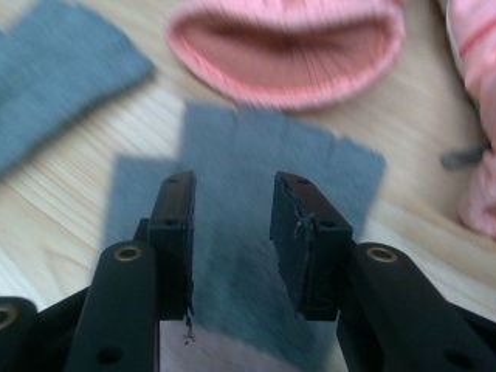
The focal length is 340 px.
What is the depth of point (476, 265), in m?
0.14
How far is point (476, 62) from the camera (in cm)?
15.8
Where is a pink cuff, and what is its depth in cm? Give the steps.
Location: (292, 55)
Opposite edges: (175, 55), (397, 55)
Span in the image = 397 - 175 = 222 px
Physical span ≈ 9.8 cm
Distance from the camera = focal length * physical span / span in the image = 340 * 9.8 / 222 = 15.0 cm
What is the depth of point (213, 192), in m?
0.14
